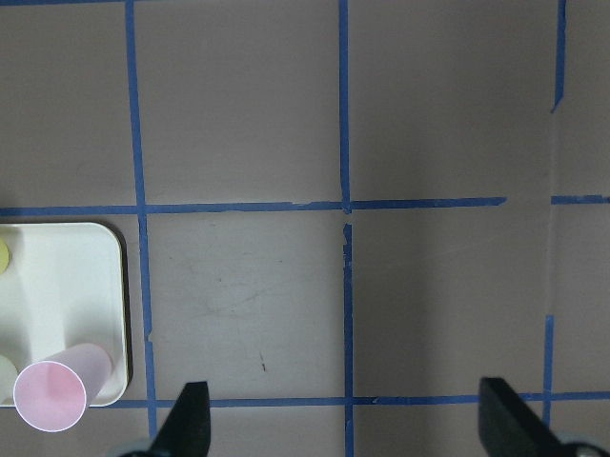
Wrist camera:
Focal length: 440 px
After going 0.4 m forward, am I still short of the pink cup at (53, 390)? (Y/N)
N
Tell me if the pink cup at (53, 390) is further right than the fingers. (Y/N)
N
